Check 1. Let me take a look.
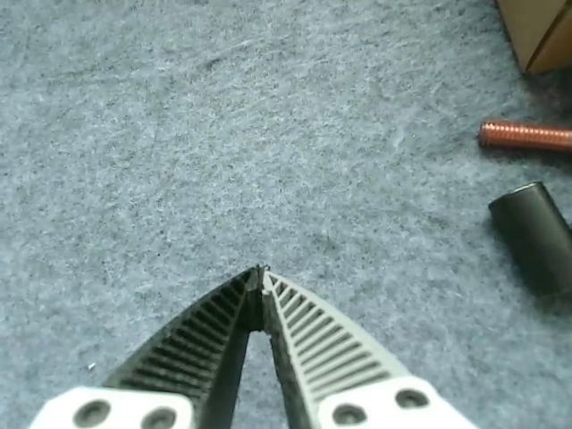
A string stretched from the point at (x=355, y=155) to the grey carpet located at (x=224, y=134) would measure 0.056 metres.
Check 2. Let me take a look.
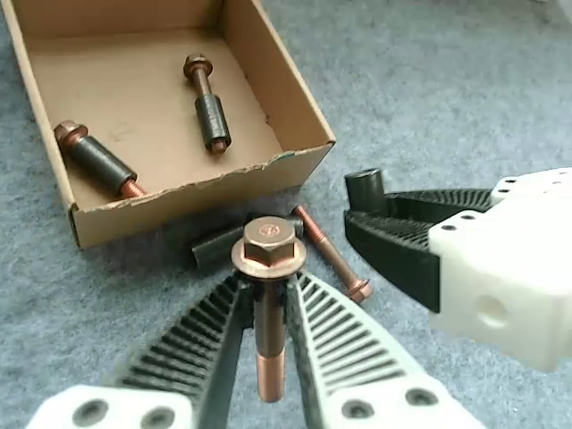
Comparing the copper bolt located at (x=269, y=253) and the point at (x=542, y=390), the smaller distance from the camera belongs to the copper bolt located at (x=269, y=253).
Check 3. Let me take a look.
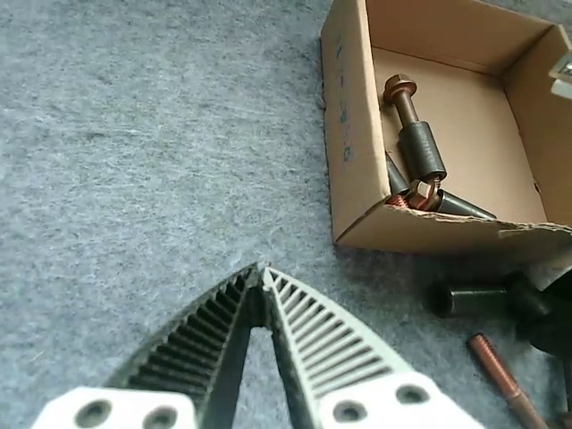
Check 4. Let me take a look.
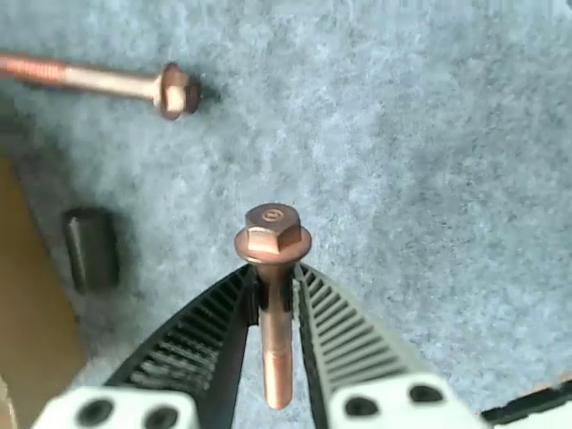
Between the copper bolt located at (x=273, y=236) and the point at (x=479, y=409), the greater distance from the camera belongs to the point at (x=479, y=409).
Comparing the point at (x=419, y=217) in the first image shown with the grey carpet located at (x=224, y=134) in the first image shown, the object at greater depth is the grey carpet located at (x=224, y=134) in the first image shown.
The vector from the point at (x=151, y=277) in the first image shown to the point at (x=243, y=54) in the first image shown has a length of 0.105 metres.
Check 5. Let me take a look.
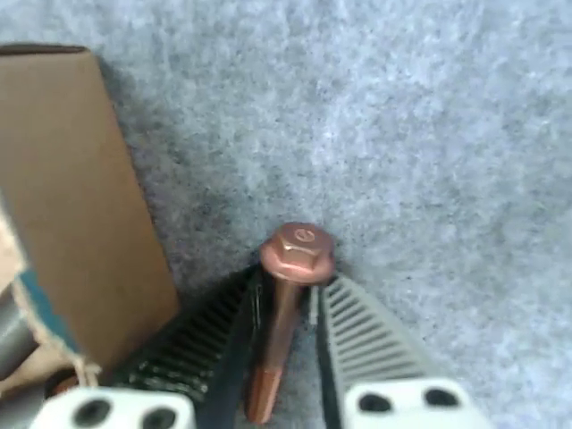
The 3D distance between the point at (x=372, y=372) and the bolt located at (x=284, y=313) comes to 0.035 metres.
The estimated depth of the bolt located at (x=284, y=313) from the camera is 0.113 metres.
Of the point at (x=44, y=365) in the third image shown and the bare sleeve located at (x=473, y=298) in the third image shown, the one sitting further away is the bare sleeve located at (x=473, y=298) in the third image shown.
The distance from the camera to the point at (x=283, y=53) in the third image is 0.252 metres.
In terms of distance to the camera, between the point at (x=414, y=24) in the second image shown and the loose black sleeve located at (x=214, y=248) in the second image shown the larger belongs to the point at (x=414, y=24) in the second image shown.
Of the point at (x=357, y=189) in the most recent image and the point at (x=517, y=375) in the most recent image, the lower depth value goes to the point at (x=357, y=189) in the most recent image.
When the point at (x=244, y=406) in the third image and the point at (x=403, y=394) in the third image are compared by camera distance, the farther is the point at (x=244, y=406) in the third image.
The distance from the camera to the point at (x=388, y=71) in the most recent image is 0.094 metres.
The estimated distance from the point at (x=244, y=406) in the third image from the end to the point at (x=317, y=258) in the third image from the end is 0.072 metres.
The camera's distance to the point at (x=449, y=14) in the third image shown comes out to 0.253 metres.
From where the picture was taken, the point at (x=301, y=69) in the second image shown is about 0.340 metres away.
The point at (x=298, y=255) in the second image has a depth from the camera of 0.120 metres.
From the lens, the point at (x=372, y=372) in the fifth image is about 0.084 metres away.
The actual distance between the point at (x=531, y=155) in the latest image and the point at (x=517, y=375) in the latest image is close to 0.074 metres.
